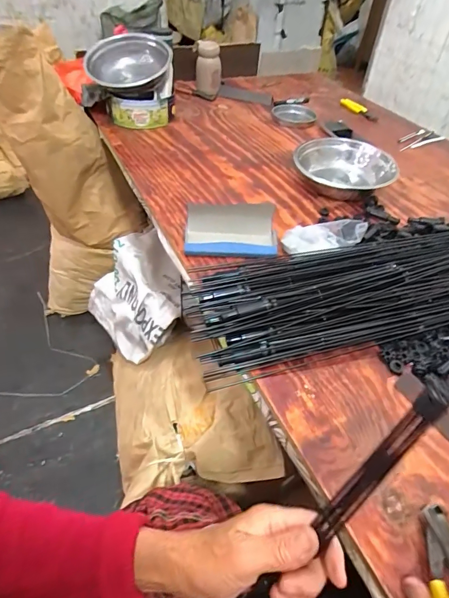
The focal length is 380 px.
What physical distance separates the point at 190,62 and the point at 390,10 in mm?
1429

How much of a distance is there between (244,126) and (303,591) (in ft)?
3.52

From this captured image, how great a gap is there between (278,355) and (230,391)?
0.33 meters

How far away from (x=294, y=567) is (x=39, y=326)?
1.50m

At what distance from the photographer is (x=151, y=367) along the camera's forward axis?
1.07m

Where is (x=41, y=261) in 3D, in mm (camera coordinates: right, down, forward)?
(-856, -183, 1795)

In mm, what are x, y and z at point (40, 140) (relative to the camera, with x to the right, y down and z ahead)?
(-486, -421, 982)

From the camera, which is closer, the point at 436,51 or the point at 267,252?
the point at 267,252

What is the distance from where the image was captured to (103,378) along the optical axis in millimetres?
1381

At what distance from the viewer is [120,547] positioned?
0.36 meters

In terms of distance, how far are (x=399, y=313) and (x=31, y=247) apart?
190.5 centimetres

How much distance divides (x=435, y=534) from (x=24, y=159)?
1150 mm

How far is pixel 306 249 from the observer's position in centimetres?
63.1

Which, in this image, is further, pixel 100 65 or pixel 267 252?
pixel 100 65

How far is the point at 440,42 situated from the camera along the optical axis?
1732 millimetres

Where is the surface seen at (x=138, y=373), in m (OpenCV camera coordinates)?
(-0.240, 0.203, 1.093)

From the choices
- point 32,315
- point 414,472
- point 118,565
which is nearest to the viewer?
point 118,565

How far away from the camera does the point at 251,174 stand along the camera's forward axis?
87.3 centimetres

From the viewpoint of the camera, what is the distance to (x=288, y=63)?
141.1cm

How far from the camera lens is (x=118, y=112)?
3.276 ft

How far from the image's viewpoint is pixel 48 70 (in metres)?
1.00

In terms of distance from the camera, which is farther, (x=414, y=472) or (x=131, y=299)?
(x=131, y=299)

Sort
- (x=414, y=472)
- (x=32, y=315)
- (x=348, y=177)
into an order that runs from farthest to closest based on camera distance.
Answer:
(x=32, y=315), (x=348, y=177), (x=414, y=472)
